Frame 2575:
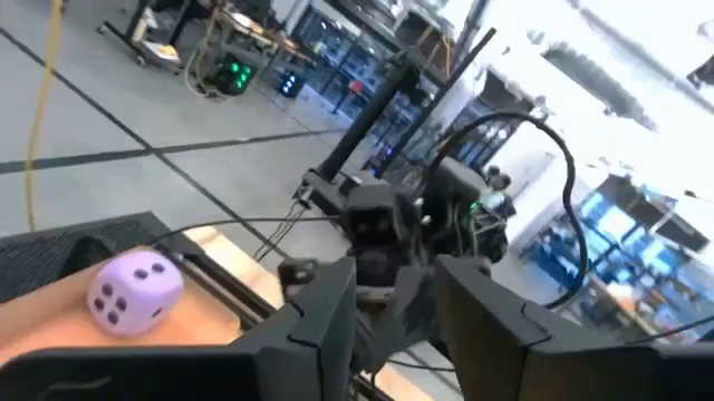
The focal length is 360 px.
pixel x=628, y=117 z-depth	389.7 cm
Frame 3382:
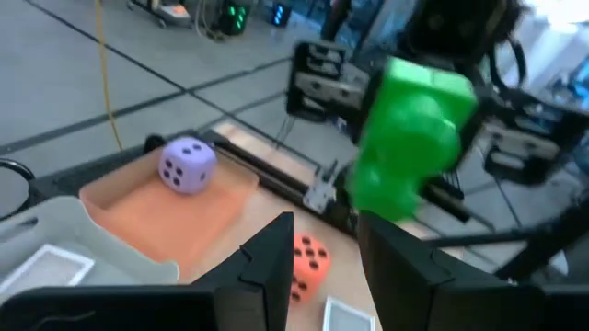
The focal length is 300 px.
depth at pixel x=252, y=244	7.8 cm
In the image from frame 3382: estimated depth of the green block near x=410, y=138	10.2 cm
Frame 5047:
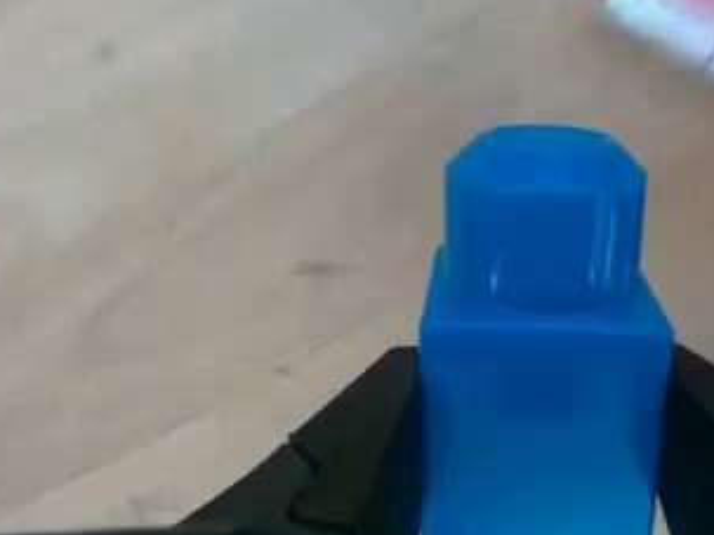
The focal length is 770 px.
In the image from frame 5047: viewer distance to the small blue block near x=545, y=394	9.5 cm
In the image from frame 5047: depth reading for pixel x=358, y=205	16.8 cm
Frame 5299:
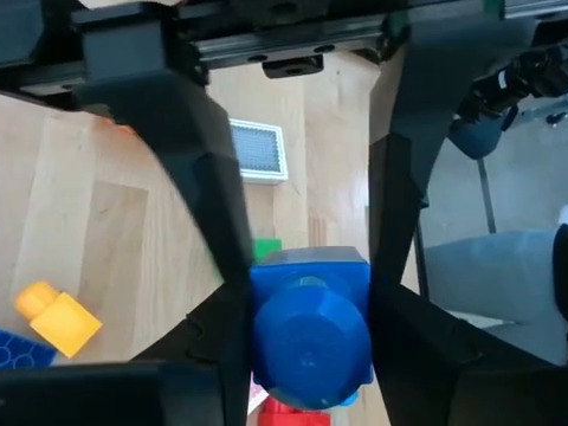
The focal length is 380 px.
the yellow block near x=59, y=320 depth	26.9 cm
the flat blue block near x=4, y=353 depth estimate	25.5 cm
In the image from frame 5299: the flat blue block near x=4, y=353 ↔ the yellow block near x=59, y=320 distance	3.9 cm
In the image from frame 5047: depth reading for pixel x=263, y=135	16.6 cm
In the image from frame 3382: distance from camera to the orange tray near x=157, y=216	51.3 cm
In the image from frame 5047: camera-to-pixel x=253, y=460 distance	18.9 cm
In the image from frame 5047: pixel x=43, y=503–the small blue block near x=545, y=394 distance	15.0 cm
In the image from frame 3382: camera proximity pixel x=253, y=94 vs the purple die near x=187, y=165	the purple die near x=187, y=165
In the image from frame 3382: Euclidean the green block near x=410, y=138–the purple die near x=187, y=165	49.7 cm
